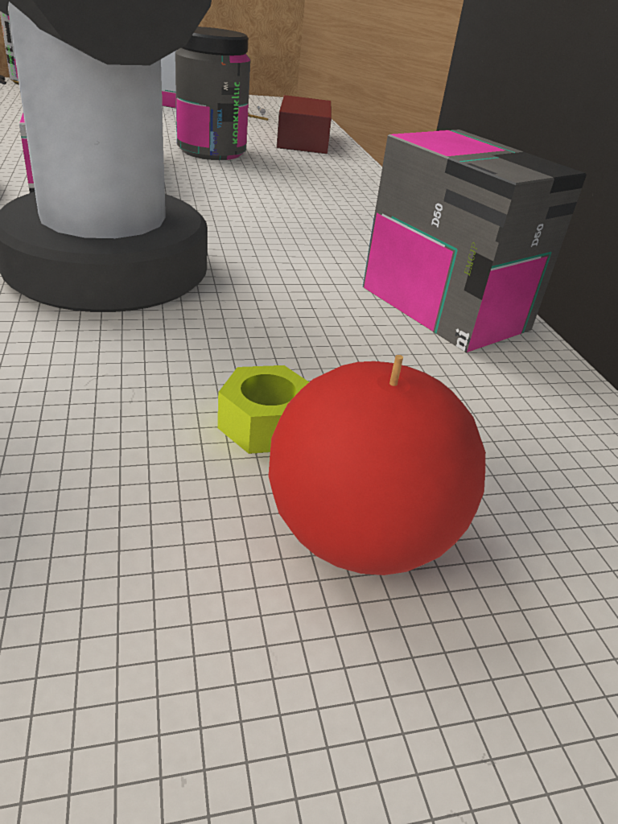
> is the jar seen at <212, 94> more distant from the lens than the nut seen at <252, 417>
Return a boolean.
true
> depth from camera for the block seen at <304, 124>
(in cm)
approximately 67.7 cm
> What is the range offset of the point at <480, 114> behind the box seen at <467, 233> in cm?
approximately 54.3 cm
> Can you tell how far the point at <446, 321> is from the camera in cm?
approximately 37.2 cm
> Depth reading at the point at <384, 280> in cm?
approximately 40.5 cm
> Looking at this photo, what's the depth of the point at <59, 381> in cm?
approximately 30.4 cm
